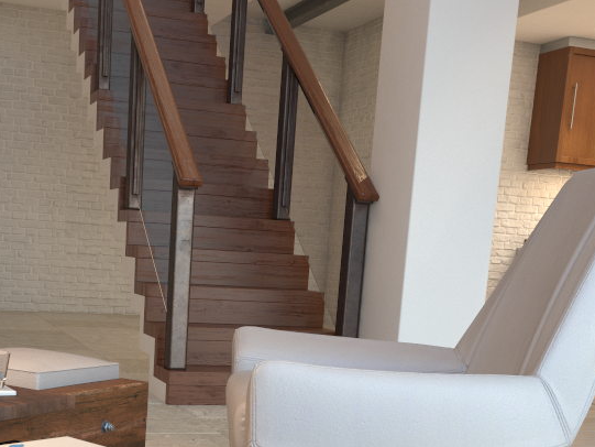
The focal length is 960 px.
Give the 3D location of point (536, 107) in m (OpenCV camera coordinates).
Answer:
(2.26, -1.05, 9.85)

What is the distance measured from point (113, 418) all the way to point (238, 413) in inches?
24.6

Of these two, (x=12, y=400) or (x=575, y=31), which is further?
(x=575, y=31)

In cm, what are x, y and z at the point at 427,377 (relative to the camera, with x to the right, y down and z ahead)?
(27, 31, 197)

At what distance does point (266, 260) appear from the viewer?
17.8ft

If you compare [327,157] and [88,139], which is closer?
[327,157]

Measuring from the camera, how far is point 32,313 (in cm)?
927

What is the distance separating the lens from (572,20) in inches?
352

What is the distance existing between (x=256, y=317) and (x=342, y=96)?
234 inches

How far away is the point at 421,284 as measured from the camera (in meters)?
4.56

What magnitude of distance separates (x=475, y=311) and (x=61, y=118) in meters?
6.10

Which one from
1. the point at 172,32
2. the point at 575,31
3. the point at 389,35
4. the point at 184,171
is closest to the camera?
the point at 184,171

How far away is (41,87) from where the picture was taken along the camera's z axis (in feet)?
31.6

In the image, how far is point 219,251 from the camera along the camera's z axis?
5333 mm

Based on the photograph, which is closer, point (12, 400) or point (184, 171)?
point (12, 400)

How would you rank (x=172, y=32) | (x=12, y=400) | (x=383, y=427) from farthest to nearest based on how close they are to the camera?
(x=172, y=32) → (x=12, y=400) → (x=383, y=427)

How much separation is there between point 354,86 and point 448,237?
6.10 meters

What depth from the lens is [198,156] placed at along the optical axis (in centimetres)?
607

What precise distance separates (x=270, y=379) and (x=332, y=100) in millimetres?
9060

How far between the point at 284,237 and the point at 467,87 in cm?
155

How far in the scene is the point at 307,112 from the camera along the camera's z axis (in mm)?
5598

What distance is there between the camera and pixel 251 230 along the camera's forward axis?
18.6 feet

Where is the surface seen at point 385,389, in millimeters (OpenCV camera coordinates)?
(178, 328, 1919)
